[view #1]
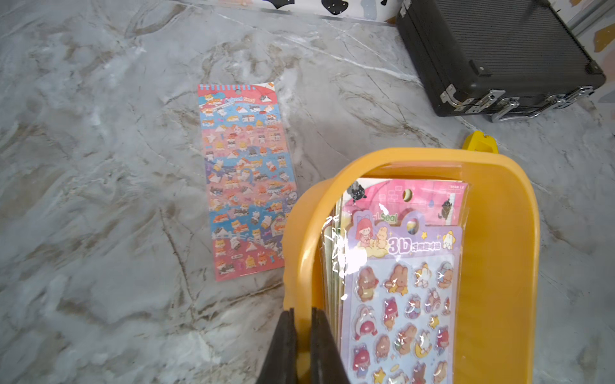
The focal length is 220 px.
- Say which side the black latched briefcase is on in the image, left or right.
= right
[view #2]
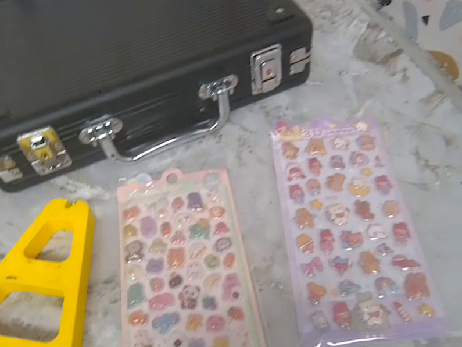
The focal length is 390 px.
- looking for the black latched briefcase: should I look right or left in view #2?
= left
